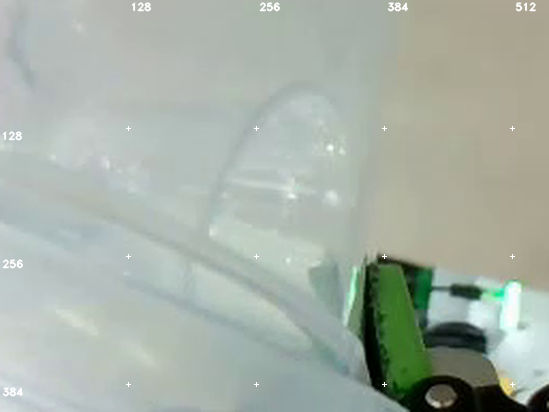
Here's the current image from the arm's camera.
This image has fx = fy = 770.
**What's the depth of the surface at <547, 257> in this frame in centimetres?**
Roughly 42.4 centimeters

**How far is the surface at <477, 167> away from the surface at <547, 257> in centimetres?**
Roughly 9.0 centimeters

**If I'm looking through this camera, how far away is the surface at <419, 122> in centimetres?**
Roughly 35.5 centimeters

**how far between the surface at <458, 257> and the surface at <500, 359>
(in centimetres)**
Roughly 20.8 centimeters

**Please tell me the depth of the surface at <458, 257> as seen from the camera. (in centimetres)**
Roughly 44.3 centimeters

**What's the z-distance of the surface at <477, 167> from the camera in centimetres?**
Roughly 37.3 centimeters

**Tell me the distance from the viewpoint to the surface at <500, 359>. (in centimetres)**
Roughly 61.0 centimeters

